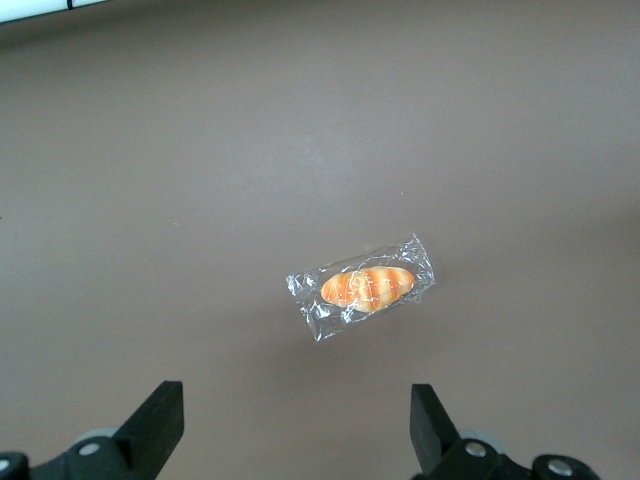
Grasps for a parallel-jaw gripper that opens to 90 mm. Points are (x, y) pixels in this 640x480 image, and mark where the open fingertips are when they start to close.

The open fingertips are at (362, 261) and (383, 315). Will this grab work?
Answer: Yes

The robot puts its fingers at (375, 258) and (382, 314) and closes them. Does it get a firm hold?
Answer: Yes

